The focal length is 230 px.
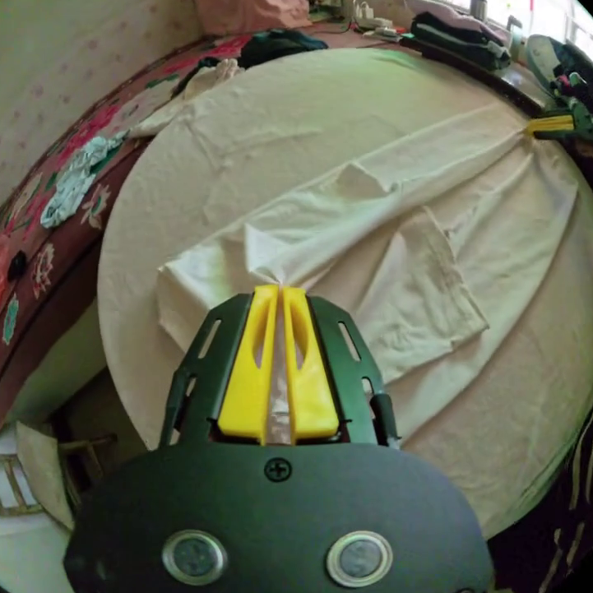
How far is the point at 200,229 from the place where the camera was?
256 millimetres

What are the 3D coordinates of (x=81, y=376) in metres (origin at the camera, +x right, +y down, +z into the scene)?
(-0.958, 0.371, 0.725)

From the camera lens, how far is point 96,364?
743 mm

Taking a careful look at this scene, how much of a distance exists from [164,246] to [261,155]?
18.1 centimetres

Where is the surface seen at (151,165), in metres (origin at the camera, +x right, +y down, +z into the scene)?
(-0.256, -0.234, 0.323)

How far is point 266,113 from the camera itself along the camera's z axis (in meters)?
0.318

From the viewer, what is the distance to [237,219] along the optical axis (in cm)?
25.3

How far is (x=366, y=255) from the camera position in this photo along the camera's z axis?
21.6 cm

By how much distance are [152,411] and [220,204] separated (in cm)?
25.3

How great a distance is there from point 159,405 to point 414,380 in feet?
0.810

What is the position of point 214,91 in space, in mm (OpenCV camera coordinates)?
(-184, -478, 389)

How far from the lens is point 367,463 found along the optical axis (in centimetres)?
4.8

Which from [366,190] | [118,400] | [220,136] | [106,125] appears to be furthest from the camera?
[118,400]

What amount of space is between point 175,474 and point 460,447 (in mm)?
238

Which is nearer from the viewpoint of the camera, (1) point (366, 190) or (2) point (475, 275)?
(2) point (475, 275)

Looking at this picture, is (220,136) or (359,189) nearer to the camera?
(359,189)

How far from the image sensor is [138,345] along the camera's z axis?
0.222 m

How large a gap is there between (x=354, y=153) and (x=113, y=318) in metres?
0.379

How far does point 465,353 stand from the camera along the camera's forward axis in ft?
0.580

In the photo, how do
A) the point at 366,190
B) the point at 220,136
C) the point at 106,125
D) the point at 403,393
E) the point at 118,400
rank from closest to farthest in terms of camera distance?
the point at 403,393, the point at 366,190, the point at 220,136, the point at 106,125, the point at 118,400

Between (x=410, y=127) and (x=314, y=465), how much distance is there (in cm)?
40.9

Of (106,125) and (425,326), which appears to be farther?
(106,125)

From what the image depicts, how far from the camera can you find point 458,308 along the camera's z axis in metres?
0.188
